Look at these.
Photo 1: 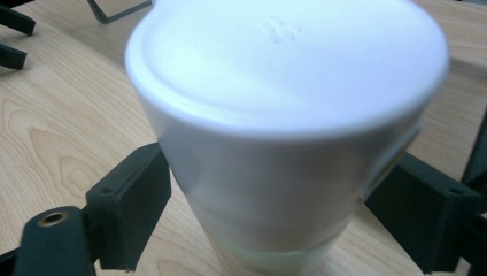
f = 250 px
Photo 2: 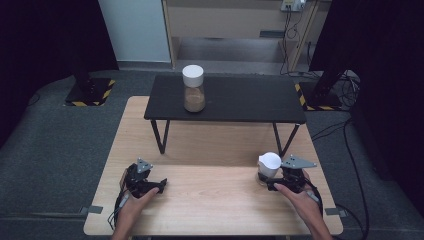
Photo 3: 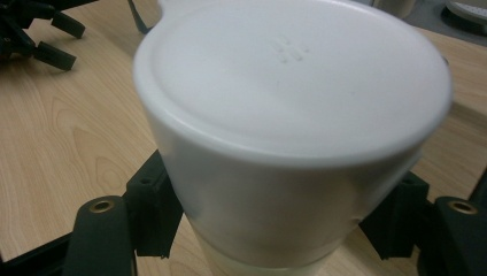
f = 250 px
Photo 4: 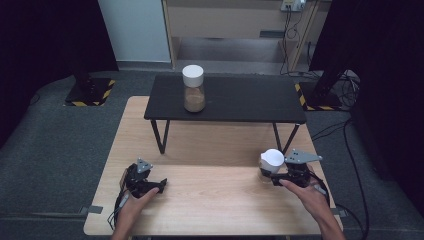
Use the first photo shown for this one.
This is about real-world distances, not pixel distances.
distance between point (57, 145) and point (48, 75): 0.122 metres.
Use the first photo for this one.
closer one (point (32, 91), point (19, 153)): Point (19, 153).
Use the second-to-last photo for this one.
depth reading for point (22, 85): 0.315 metres.
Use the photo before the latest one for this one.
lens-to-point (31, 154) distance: 0.243 metres.
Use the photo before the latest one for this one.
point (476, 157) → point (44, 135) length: 0.427 metres.
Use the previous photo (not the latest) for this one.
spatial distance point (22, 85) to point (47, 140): 0.123 metres.
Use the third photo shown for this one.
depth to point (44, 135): 0.259 metres.
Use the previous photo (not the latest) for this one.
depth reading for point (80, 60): 0.354 metres.
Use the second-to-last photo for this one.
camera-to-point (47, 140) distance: 0.254 metres.
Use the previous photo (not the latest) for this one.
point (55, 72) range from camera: 0.333 metres.
